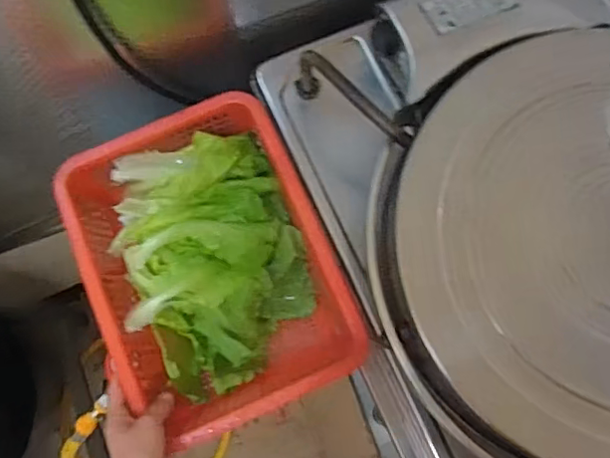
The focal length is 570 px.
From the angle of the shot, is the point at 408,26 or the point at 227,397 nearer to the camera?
the point at 408,26

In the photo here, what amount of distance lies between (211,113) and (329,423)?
0.813 metres

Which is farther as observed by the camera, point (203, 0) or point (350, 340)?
point (203, 0)

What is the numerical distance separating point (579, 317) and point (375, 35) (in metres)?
0.354

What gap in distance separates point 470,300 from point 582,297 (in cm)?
9.6

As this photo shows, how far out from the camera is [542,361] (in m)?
0.488

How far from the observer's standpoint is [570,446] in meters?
0.482

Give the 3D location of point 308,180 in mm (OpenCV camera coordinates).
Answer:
(4, -54, 639)

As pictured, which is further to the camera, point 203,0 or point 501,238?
point 203,0

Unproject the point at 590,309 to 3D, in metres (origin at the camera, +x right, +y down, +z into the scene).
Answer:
(0.246, 0.069, 0.491)

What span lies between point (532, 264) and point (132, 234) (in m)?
0.437

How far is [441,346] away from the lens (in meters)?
0.486

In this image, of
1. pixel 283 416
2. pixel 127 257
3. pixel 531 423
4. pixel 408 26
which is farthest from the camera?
pixel 283 416

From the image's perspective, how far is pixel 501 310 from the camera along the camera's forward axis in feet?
1.624

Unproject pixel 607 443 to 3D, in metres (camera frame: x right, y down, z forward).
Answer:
(0.254, 0.180, 0.481)

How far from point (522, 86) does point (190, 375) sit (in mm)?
465

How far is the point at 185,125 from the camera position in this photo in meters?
0.664

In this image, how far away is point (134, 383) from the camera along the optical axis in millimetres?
596

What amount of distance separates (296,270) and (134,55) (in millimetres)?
304

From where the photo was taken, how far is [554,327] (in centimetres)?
49.3

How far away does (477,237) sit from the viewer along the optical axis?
503mm

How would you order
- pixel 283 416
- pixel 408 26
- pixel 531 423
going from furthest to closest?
pixel 283 416 > pixel 408 26 > pixel 531 423

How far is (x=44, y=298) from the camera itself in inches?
43.80
